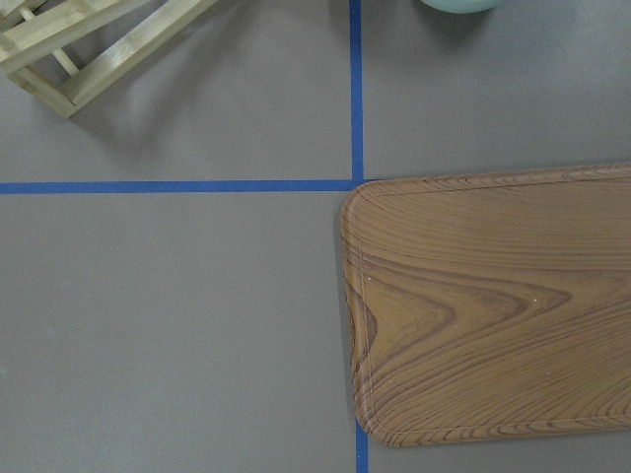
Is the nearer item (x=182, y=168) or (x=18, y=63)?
(x=18, y=63)

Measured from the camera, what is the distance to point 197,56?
0.409 m

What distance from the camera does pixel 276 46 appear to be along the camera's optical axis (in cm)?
40.9

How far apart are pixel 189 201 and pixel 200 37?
0.148 metres

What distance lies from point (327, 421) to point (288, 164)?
0.721 ft

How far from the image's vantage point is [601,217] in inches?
14.96

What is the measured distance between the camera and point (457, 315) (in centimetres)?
37.4

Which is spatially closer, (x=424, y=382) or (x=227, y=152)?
(x=424, y=382)

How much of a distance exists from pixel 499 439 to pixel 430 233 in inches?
6.89

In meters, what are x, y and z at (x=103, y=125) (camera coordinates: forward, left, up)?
(0.405, 0.188, 0.100)

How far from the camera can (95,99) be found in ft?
1.334

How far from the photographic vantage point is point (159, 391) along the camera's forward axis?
0.384 meters

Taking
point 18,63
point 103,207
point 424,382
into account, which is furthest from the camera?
point 103,207

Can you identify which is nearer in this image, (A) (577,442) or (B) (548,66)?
(A) (577,442)

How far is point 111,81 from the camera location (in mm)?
403

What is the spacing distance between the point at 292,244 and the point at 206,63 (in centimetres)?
18.0

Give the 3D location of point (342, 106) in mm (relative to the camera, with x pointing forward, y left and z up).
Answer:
(404, -23, 116)

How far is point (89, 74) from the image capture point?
0.392 m

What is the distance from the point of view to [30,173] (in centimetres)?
40.2

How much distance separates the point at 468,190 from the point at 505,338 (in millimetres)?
124

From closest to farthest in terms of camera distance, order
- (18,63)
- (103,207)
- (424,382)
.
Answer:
(18,63) < (424,382) < (103,207)

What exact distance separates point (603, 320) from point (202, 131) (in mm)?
372

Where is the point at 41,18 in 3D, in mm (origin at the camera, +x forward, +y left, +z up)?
(319, 192, 155)
